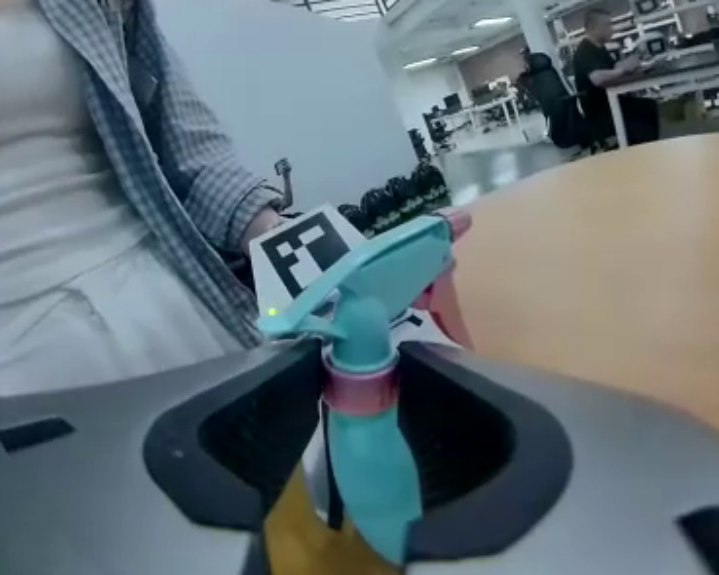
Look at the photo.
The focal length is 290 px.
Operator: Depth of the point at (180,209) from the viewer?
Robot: I'd estimate 0.221 m.
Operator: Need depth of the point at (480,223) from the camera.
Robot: It's about 0.479 m away.
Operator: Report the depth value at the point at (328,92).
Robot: Its depth is about 2.177 m.
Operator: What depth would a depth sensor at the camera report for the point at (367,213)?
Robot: I'd say 2.693 m.
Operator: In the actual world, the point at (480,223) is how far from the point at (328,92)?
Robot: I get 2.370 m.
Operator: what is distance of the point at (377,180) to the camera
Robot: It's 2.714 m away.
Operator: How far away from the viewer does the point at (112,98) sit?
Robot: Looks like 0.162 m.
